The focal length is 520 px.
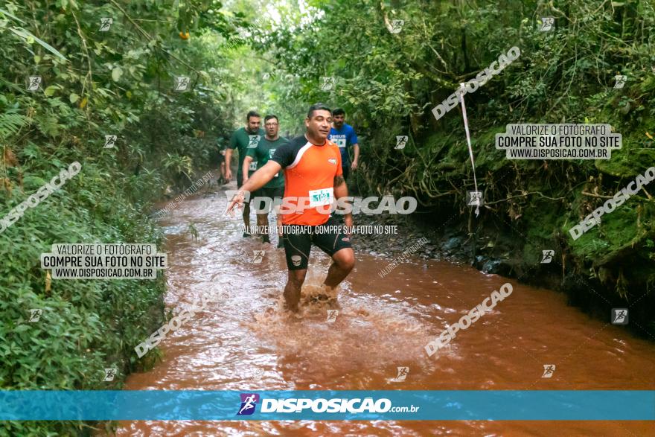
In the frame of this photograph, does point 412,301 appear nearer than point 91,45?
No

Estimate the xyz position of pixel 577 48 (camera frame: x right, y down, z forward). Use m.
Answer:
(3.23, -2.19, 6.77)

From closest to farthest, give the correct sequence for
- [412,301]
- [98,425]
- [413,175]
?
[98,425] < [412,301] < [413,175]

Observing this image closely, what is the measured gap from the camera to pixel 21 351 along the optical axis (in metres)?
2.93

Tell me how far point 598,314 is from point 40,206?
5.46m

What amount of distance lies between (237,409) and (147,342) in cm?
114

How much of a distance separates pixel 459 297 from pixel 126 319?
3.92 m

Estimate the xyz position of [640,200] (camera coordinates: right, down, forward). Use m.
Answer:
(3.05, -0.17, 5.11)

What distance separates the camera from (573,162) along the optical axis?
20.3ft

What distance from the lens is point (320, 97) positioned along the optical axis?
11.4 metres

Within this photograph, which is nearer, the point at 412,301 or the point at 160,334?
the point at 160,334

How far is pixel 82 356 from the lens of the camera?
335 centimetres

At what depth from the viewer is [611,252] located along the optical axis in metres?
5.09

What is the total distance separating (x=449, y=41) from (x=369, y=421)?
6.60 metres

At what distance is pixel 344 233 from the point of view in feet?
18.3

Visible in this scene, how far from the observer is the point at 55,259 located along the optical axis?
365cm

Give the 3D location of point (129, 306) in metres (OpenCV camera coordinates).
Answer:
(-1.64, 0.73, 4.37)

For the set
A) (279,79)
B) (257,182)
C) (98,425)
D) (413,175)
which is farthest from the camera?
(279,79)

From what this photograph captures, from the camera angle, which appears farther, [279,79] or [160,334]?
[279,79]

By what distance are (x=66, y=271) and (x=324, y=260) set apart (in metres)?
5.20

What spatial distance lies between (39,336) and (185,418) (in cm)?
121

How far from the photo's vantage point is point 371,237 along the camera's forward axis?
975cm

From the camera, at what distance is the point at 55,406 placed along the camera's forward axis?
292 centimetres
